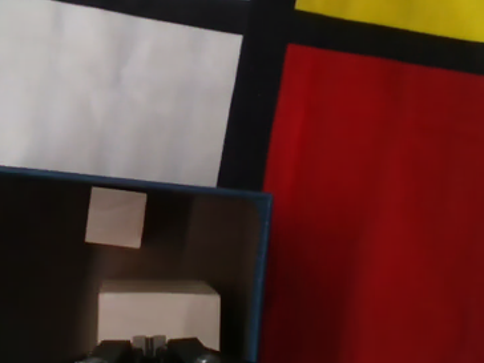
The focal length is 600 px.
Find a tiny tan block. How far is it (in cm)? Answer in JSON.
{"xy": [117, 205], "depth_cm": 31.9}
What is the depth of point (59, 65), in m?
0.35
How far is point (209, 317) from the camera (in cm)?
28.7
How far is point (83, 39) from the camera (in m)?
0.35
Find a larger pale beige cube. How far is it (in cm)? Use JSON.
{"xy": [146, 307], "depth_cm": 28.6}
